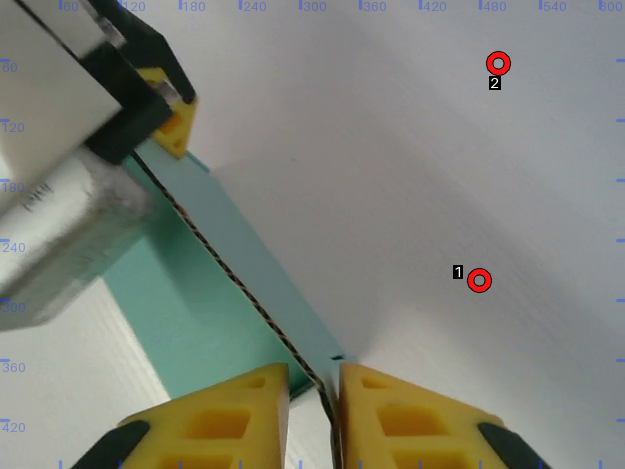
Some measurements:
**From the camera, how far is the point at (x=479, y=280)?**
Approximately 20.2 centimeters.

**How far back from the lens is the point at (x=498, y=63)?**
About 23.1 centimeters.

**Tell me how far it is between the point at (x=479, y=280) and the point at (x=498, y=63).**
Best guess: 13.5 centimeters.

